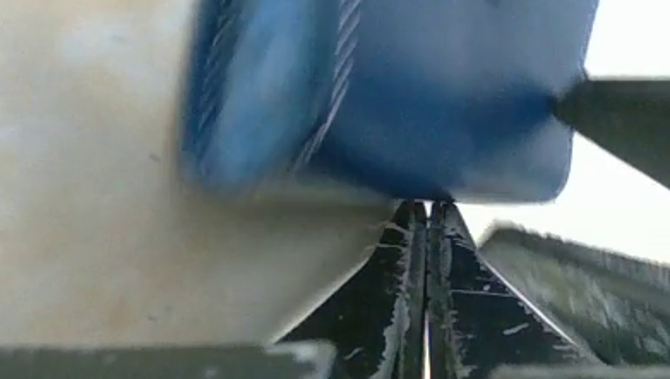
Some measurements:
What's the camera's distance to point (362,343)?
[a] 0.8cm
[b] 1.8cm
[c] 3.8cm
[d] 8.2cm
[d] 8.2cm
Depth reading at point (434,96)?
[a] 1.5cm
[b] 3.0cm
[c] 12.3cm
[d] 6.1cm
[c] 12.3cm
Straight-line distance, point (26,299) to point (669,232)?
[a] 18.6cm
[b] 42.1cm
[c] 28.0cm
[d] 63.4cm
[c] 28.0cm
